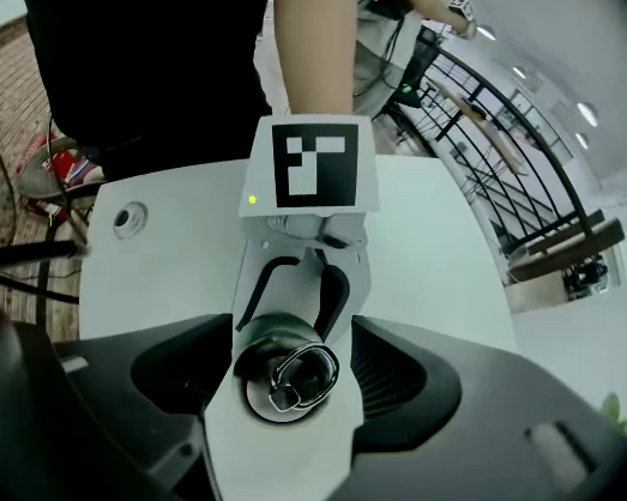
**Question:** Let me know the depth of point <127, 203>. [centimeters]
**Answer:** Point <127, 203> sits about 22.2 cm away.

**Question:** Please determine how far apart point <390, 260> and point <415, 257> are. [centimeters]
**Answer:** The distance is about 5.6 cm.

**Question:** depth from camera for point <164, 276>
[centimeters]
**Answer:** The depth is 20.9 cm.

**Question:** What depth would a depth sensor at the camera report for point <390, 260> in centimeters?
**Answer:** Depth: 29.3 cm.

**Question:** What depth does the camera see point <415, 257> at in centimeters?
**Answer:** Around 30.6 cm.

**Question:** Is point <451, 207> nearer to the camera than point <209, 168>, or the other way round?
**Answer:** Point <209, 168> is the nearer one.

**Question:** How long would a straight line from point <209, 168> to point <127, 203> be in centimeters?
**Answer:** Looks like 17.0 cm.

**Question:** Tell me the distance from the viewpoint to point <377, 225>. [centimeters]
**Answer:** That's 30.9 cm.

